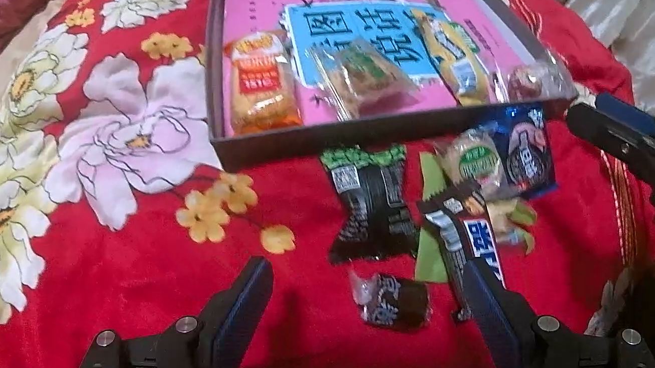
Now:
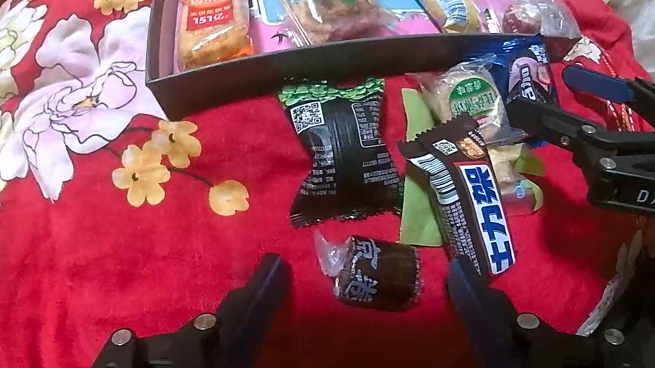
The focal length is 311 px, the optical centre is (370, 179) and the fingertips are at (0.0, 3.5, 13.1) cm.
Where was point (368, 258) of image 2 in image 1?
[391, 291]
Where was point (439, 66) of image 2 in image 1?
[451, 131]
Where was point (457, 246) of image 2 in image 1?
[460, 283]
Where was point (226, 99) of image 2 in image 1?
[275, 157]
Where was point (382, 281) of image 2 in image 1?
[401, 309]
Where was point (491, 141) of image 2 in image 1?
[491, 197]
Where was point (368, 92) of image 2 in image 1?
[393, 158]
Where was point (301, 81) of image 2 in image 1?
[338, 146]
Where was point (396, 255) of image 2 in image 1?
[412, 289]
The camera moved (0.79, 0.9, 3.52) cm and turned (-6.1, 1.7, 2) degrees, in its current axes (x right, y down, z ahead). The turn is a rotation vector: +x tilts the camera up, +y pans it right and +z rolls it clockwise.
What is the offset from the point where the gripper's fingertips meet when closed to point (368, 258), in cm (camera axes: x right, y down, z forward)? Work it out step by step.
In image 1: (391, 291)
Lens distortion: too large to triangulate
Depth ≈ 11.3 cm
Right of the camera = (x - centre x) · depth / focal length = (368 - 370) · 11.3 / 311 = -0.1 cm
Down from the camera = (y - centre y) · depth / focal length = (258 - 179) · 11.3 / 311 = 2.9 cm
Offset = (right, down, depth) - fingertips = (-0.1, 2.9, 11.3) - (0.0, 3.5, 13.1) = (-0.1, -0.6, -1.8) cm
Would the fingertips close on that exact spot? yes
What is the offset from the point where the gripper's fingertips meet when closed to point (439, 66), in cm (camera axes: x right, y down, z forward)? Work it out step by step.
In image 1: (451, 131)
Lens distortion: too large to triangulate
Depth ≈ 16.4 cm
Right of the camera ≈ 3.9 cm
Down from the camera ≈ -6.4 cm
Offset = (right, down, depth) - fingertips = (3.9, -6.4, 16.4) - (0.0, 3.5, 13.1) = (3.9, -9.9, 3.3) cm
Would the fingertips close on that exact spot? no
